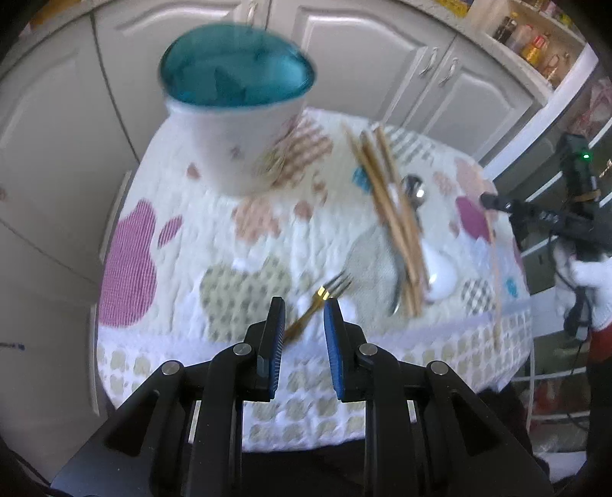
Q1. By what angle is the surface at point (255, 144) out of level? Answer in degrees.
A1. ~85 deg

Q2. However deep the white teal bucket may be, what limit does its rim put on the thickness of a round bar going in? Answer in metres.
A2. ~0.11m

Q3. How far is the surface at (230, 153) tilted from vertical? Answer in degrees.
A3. ~7 deg

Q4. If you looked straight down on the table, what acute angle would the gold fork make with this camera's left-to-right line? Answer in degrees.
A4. ~45 deg

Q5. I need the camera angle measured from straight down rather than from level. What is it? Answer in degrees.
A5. ~26 deg

